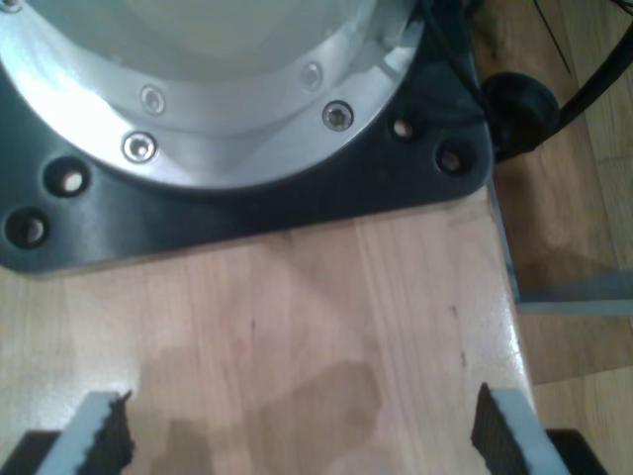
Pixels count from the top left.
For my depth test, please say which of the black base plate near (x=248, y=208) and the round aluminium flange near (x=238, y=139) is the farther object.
black base plate
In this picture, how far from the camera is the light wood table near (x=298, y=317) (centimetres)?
17.8
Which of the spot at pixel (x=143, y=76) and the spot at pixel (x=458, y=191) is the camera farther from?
spot at pixel (x=458, y=191)
